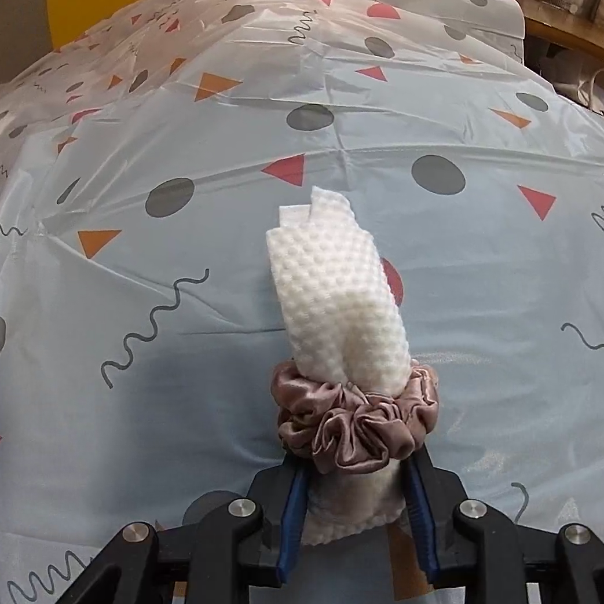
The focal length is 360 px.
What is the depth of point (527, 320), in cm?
14.6
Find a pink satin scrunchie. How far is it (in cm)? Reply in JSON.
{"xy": [336, 426], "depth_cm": 9.6}
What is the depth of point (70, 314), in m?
0.14
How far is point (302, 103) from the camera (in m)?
0.20
